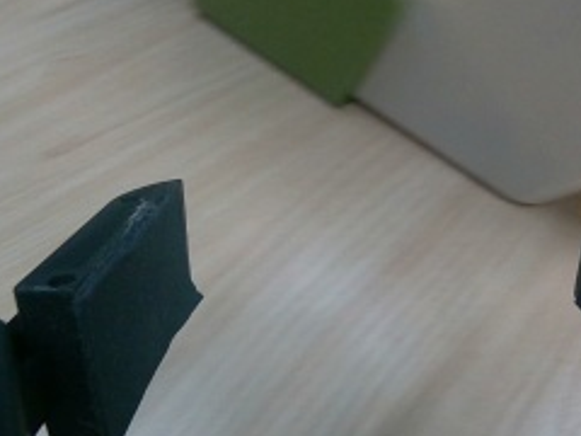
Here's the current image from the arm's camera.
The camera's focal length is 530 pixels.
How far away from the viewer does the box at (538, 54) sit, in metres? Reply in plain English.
Seen from the camera, the box at (538, 54) lies at a depth of 0.162 m.
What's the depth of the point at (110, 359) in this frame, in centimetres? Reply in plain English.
From the viewpoint of this photo, the point at (110, 359) is 7.5 cm away.
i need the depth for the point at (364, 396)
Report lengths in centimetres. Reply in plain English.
In this image, the depth of the point at (364, 396) is roughly 16.8 cm.
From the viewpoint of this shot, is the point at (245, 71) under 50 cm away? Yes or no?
yes
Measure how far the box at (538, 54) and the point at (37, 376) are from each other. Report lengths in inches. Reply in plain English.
Measured in 3D, the distance from the box at (538, 54) to the point at (37, 376) is 6.4 in.
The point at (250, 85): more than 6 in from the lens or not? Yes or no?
yes
